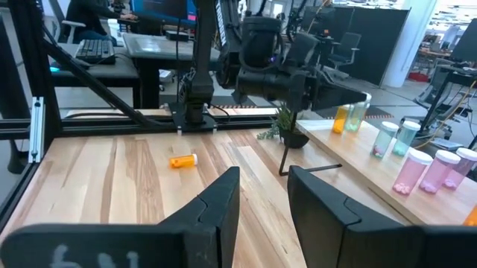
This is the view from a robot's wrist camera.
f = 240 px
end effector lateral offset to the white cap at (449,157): right: 10.8 in
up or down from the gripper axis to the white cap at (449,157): down
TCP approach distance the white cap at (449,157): 7.8 in
